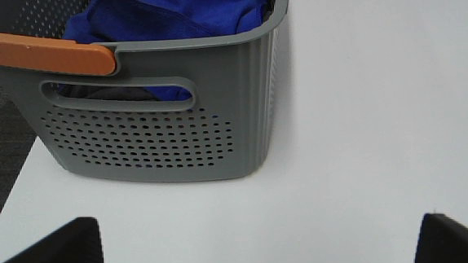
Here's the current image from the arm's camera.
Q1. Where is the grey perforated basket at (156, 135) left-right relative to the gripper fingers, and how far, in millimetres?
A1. About 89 millimetres left, I think.

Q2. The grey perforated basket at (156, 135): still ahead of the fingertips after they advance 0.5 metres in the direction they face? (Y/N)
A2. N.

